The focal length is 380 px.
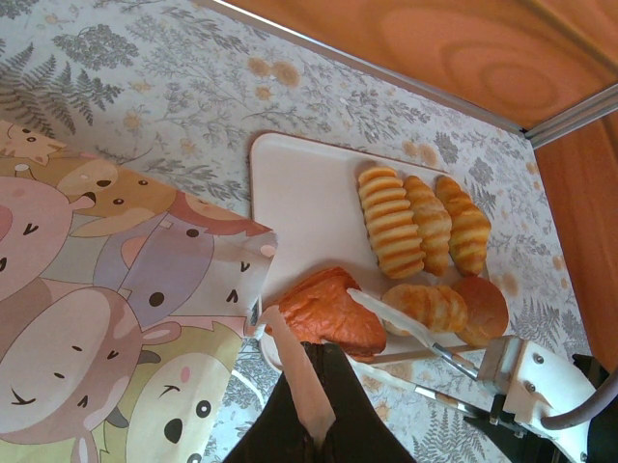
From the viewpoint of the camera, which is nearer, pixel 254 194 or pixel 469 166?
pixel 254 194

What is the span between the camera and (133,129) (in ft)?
1.212

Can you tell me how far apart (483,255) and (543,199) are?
0.334 metres

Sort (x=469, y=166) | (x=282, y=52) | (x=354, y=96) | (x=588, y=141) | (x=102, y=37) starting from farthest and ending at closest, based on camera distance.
(x=588, y=141) > (x=469, y=166) > (x=354, y=96) > (x=282, y=52) > (x=102, y=37)

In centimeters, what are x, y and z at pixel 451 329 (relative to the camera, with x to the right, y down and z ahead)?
(17.2, 12.0, 45.4)

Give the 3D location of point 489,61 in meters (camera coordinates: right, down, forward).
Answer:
(0.316, -0.298, 0.657)

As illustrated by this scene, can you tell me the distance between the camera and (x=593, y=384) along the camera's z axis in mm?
264

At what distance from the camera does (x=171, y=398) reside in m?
0.132

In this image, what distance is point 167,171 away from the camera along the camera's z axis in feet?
1.227

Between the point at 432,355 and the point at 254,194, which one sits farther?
the point at 432,355

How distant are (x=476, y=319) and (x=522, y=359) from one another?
244 mm

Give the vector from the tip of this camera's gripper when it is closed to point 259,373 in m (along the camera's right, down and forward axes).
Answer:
(-0.050, 0.103, 0.262)

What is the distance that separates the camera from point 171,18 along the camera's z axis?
1.423 feet

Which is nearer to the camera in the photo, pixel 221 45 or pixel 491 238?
pixel 221 45

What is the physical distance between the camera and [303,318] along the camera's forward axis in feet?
1.187

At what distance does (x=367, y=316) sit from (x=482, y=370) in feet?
0.474

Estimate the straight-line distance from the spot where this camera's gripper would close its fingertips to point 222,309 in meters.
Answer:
0.067

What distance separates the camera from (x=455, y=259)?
0.546 metres

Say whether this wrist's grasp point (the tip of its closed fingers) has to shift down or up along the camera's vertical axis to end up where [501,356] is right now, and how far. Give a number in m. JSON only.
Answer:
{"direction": "down", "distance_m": 0.052}

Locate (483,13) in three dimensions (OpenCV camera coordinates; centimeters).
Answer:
(26.3, -32.8, 56.4)

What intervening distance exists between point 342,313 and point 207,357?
0.809ft

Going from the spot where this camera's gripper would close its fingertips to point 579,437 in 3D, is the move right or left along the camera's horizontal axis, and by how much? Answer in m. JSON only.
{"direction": "right", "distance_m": 0.178}

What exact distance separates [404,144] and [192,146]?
1.085 ft

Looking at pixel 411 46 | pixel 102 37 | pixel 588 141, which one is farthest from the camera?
pixel 588 141

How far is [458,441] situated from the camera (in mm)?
456

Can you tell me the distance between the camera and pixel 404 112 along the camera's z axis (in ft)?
2.001

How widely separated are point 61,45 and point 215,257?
1.099 ft
